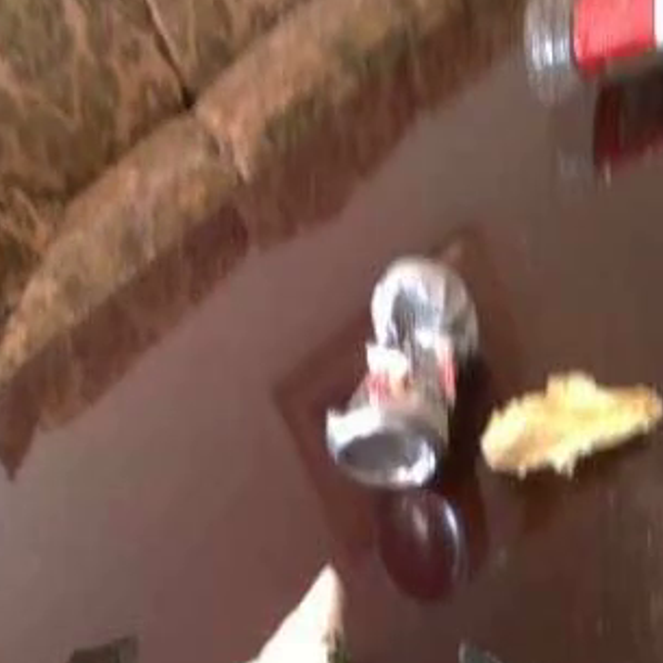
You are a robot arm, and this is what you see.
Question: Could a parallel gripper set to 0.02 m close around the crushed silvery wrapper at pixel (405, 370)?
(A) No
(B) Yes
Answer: (A) No

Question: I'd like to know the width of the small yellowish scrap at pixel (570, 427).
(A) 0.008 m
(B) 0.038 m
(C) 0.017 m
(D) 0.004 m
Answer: (B) 0.038 m

